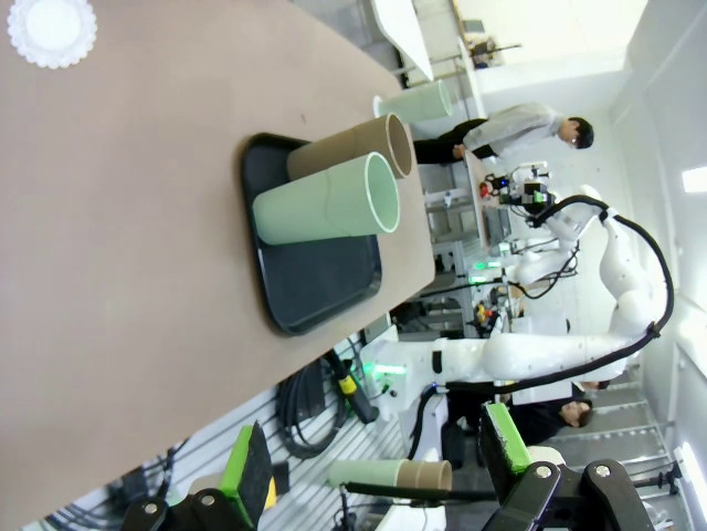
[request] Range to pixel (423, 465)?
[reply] Pixel (423, 465) sits about 708mm away.
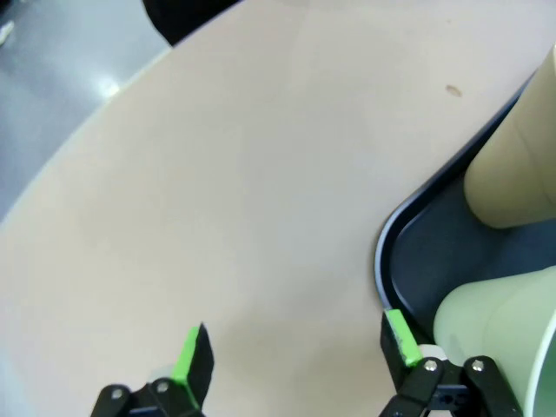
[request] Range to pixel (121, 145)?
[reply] Pixel (121, 145) sits about 296mm away.
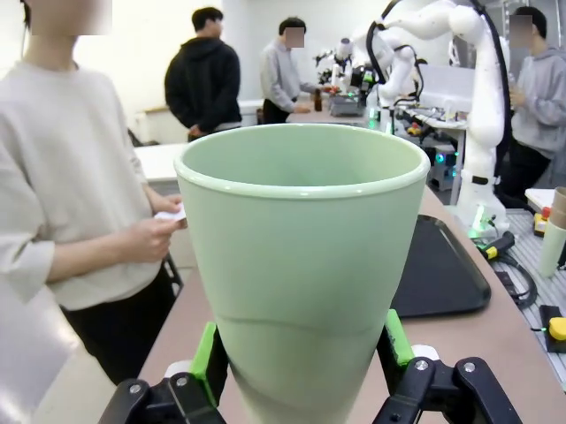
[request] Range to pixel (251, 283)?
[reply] Pixel (251, 283) sits about 80mm away.
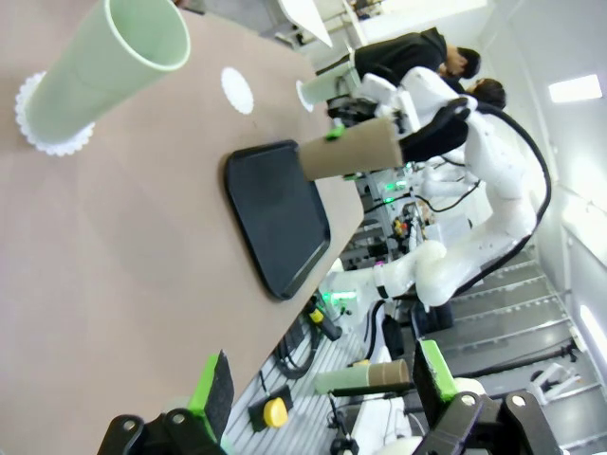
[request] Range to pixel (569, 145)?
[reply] Pixel (569, 145) sits about 2672mm away.
